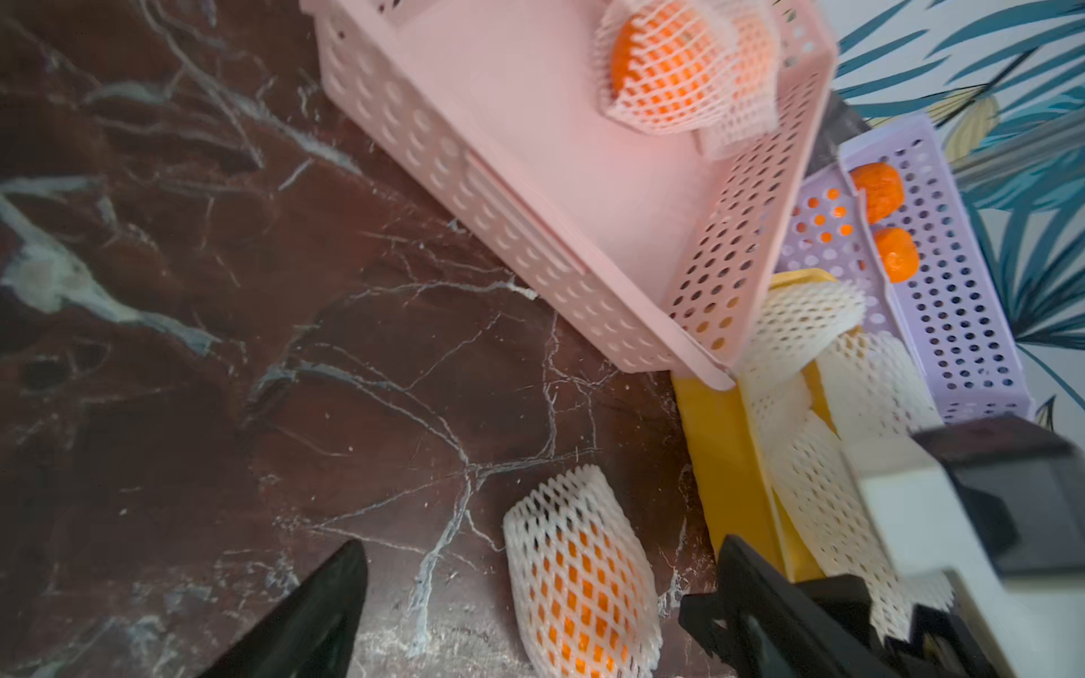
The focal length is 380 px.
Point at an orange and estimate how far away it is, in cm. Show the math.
Pixel: (894, 243)
Edge pixels: (889, 227), (908, 278)
Size in the image = √((908 − 889)² + (278 − 227)²) = 54 px
Actual size ≈ 5.8 cm
Depth = focal length × actual size ÷ size in the image = 380 × 5.8 ÷ 54 = 40.8 cm
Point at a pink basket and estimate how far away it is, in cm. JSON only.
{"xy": [638, 231], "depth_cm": 29.1}
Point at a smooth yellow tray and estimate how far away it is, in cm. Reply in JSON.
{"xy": [740, 502], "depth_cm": 23.6}
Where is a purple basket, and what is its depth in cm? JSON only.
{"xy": [947, 316], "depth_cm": 45.8}
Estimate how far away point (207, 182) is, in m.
0.17
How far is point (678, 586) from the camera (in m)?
0.26
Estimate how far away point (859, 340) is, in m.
0.27
